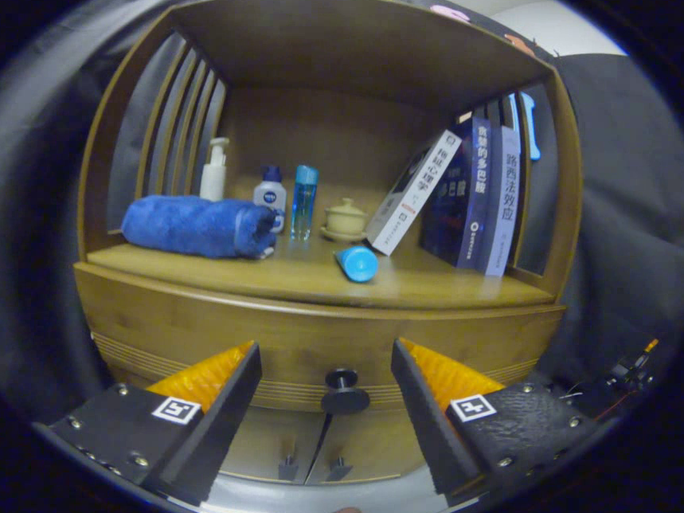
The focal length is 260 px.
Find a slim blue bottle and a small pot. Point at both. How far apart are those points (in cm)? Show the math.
Slim blue bottle: at (304, 193), depth: about 44.5 cm
Small pot: at (346, 219), depth: about 43.6 cm
Gap across the image: about 9.0 cm
Depth gap = 44.5 - 43.6 = 0.9 cm
Distance = sqrt(gap across the image^2 + depth gap^2) = sqrt(9.0^2 + 0.9^2) = 9.0 cm
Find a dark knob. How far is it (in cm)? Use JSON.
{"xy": [340, 378], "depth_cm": 18.4}
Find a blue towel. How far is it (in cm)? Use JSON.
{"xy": [187, 225], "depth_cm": 23.3}
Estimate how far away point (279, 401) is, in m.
0.194
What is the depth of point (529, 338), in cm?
21.4
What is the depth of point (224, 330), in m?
0.181
